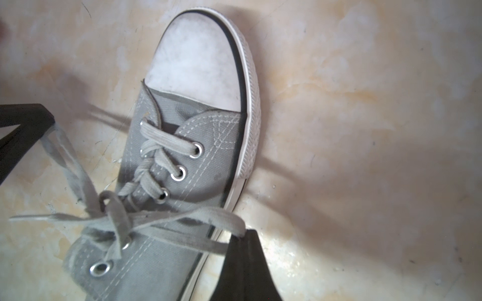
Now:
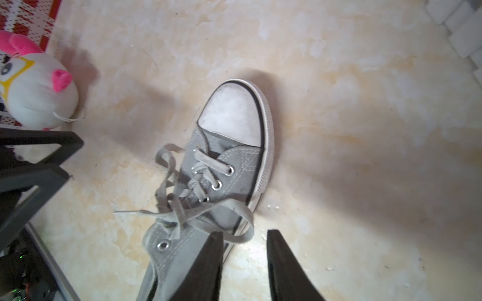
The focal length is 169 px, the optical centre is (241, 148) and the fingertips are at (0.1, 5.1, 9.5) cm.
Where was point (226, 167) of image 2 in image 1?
[190, 146]
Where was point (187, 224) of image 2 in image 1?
[137, 233]
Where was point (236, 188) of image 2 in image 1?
[207, 175]
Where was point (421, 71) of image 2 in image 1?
out of view
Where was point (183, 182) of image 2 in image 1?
[129, 173]
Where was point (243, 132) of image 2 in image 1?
[213, 89]
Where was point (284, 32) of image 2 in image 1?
out of view
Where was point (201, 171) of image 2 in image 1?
[152, 155]
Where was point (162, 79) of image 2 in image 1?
[97, 30]
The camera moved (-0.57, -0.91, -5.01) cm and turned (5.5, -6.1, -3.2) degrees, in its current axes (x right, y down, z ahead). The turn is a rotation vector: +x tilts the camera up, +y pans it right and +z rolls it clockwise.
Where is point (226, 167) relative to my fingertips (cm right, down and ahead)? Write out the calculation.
Match in image 1: (190, 146)
Lens distortion: small
Corrected for the turn = (190, 146) rotated by (-5.5, 6.1, 3.2) degrees = (209, 160)
Shift in x = 209 - 226 = -17 px
Pixels from centre = 209 - 241 = -32 px
Depth = (focal length * move right - pixels from centre * move ahead) / shift = (169 * (-0.57) - (-32) * (-5.01)) / (-17) = (-96.33 - 160.32) / (-17) = -256.65 / (-17) = 15.1 cm
Right of the camera = (x - centre x) * depth / focal length = (226 - 241) * 15.1 / 169 = -1.3 cm
Down from the camera = (y - centre y) * depth / focal length = (167 - 148) * 15.1 / 169 = 1.7 cm
From the fingertips = (right, down, depth) - fingertips = (-1.3, 1.7, 15.1) - (0.1, 5.1, 9.5) = (-1.4, -3.4, 5.6) cm
Is that point where the fingertips would close? no
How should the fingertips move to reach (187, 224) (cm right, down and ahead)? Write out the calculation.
Match in image 1: (137, 233)
Lens distortion: small
Corrected for the turn = (137, 233) rotated by (-5.5, 6.1, 3.2) degrees = (151, 243)
Shift in x = 151 - 187 = -36 px
Pixels from centre = 151 - 241 = -90 px
Depth = (focal length * move right - pixels from centre * move ahead) / shift = (169 * (-0.57) - (-90) * (-5.01)) / (-36) = (-96.33 - 450.9) / (-36) = -547.23 / (-36) = 15.2 cm
Right of the camera ≈ -4.9 cm
Down from the camera ≈ 6.4 cm
From the fingertips = (right, down, depth) - fingertips = (-4.9, 6.4, 15.2) - (0.1, 5.1, 9.5) = (-5.0, 1.3, 5.7) cm
Is that point where the fingertips would close? no
